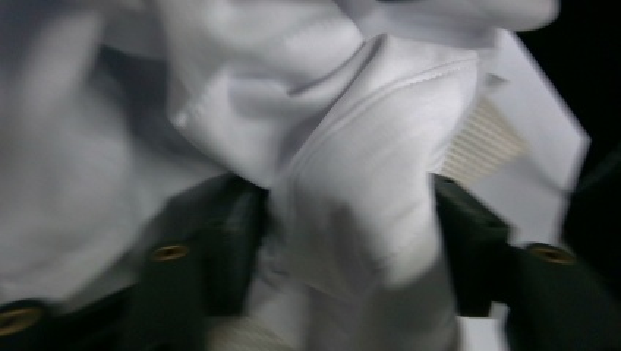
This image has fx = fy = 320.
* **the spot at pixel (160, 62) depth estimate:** 8.8 cm
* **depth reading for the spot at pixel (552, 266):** 6.1 cm
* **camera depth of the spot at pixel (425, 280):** 7.8 cm
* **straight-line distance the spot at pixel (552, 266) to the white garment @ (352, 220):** 4.1 cm
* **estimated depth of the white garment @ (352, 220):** 7.9 cm
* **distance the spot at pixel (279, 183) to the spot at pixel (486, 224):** 5.2 cm
